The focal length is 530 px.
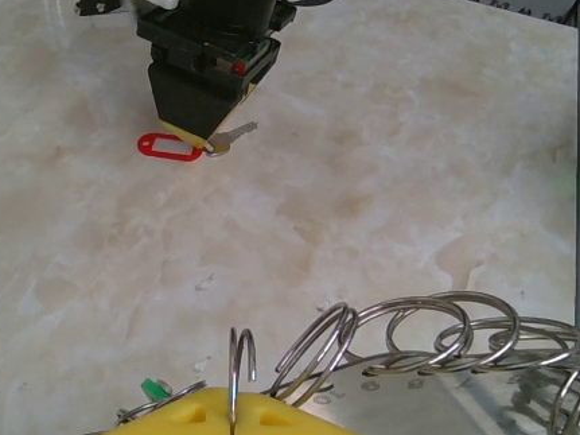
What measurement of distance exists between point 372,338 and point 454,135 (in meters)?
0.203

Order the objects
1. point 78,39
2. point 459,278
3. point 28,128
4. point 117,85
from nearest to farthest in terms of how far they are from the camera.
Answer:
point 459,278 → point 28,128 → point 117,85 → point 78,39

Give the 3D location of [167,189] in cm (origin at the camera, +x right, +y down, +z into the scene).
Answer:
(-8.5, -2.0, 36.2)

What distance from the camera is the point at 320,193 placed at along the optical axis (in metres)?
0.380

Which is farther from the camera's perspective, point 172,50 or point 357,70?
point 357,70

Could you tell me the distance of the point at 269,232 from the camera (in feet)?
1.151

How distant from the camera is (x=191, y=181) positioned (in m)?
0.369

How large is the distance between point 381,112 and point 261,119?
0.101 m

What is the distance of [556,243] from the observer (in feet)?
1.250

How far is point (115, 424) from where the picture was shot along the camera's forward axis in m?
0.259

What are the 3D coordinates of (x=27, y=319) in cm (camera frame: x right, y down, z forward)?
(-14.9, 5.8, 28.5)

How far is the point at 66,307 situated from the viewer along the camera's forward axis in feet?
0.965

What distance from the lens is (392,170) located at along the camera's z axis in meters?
0.404

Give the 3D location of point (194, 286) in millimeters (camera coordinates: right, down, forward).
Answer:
(-58, 42, 316)

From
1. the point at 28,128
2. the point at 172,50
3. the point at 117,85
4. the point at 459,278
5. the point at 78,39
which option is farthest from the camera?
the point at 78,39

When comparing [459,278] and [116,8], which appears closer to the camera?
[116,8]

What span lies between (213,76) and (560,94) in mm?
338

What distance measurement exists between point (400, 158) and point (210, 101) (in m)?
0.163

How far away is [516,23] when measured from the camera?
56.8 centimetres

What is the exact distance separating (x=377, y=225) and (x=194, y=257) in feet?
0.414

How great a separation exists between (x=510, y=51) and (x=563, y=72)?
0.050m

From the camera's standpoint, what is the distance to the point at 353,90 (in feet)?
1.509

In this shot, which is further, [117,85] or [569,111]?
[569,111]
